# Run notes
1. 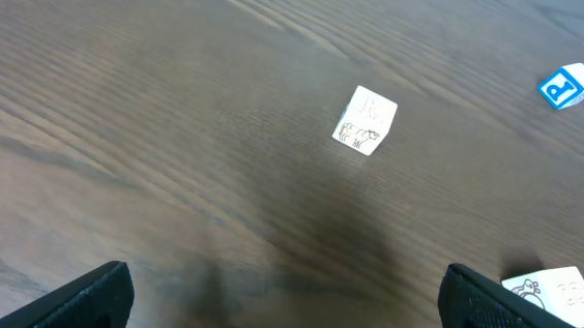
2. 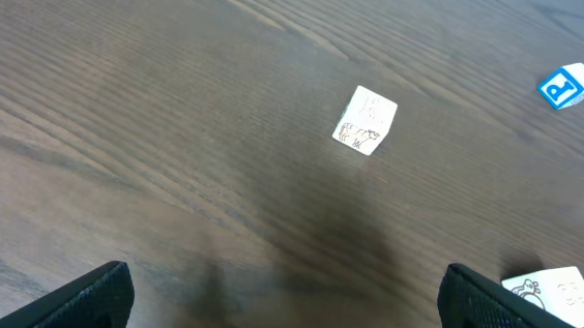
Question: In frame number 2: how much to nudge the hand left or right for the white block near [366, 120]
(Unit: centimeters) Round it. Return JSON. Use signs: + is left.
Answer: {"left_cm": -5}

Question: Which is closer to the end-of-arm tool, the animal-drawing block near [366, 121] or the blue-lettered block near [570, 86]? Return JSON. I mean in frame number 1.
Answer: {"result": "animal-drawing block"}

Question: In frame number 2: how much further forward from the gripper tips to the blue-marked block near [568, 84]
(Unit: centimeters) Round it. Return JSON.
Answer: {"result_cm": 23}

